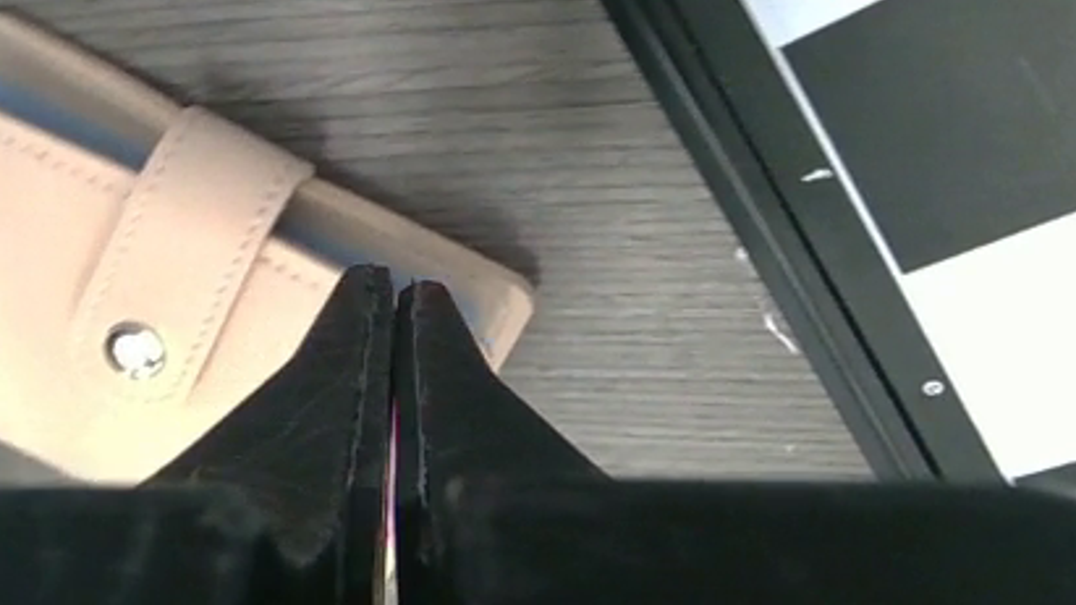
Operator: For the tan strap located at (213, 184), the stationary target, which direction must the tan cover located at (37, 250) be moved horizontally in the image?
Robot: Right
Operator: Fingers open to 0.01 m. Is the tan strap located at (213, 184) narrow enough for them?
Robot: No
